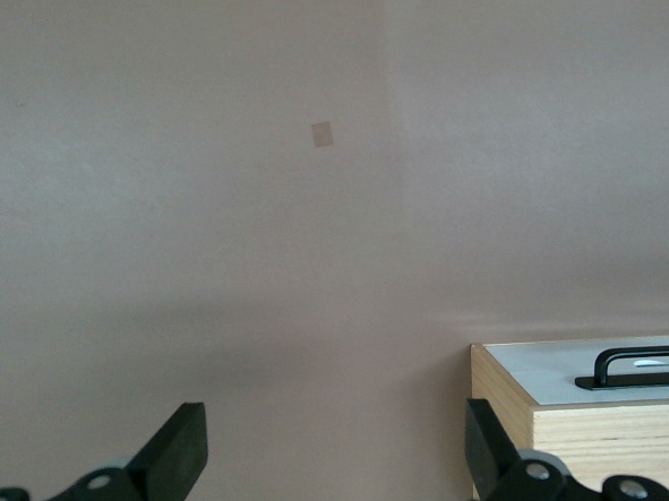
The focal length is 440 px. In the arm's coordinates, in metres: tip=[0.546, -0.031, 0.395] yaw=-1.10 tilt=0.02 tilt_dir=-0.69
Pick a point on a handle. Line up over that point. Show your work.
Handle: at (600, 380)
Where the gripper would land: (351, 267)
Gap right in the picture ≈ 0.239 m
Gap up in the picture ≈ -0.092 m
Picture right, in the arm's axes = (cos(yaw), sin(yaw)) = (cos(-1.10), sin(-1.10)) = (0.454, -0.891)
Picture up, in the arm's axes = (-sin(yaw), cos(yaw)) = (0.891, 0.454)
Move = gap right * picture right + gap up * picture up = 0.239 * (0.454, -0.891) + (-0.092) * (0.891, 0.454) = (0.027, -0.255) m
New position = tip + move = (0.546, -0.031) + (0.027, -0.255) = (0.573, -0.286) m
Distance to move = sqrt(0.027^2 + (-0.255)^2) = 0.256 m
Already lined up (within 0.02 m)? 0.256 >= 0.02, so no
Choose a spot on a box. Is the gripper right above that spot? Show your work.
Box: at (660, 433)
Where the gripper would land: (351, 267)
Gap right in the picture ≈ 0.266 m
Gap up in the picture ≈ -0.121 m
Picture right, in the arm's axes = (cos(yaw), sin(yaw)) = (cos(-1.10), sin(-1.10)) = (0.454, -0.891)
Picture up, in the arm's axes = (-sin(yaw), cos(yaw)) = (0.891, 0.454)
Move = gap right * picture right + gap up * picture up = 0.266 * (0.454, -0.891) + (-0.121) * (0.891, 0.454) = (0.013, -0.292) m
New position = tip + move = (0.546, -0.031) + (0.013, -0.292) = (0.559, -0.323) m
Distance to move = sqrt(0.013^2 + (-0.292)^2) = 0.292 m
Lined up (within 0.02 m)? 0.292 >= 0.02, so no
